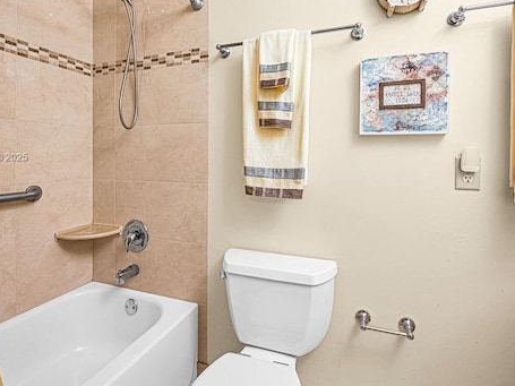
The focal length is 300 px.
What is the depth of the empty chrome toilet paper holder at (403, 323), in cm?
116.0
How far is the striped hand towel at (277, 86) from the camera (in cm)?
121.8
